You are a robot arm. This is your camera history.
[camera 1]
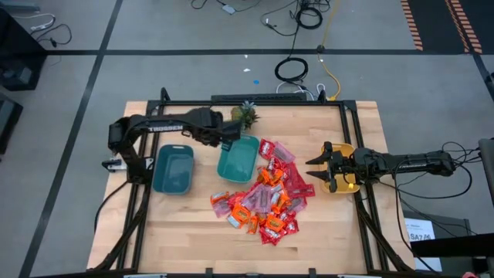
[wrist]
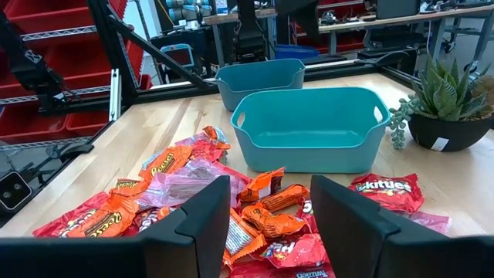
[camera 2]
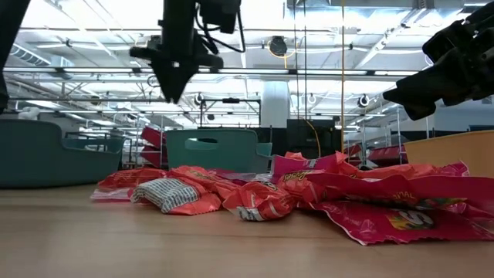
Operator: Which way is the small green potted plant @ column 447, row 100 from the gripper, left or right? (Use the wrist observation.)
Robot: Right.
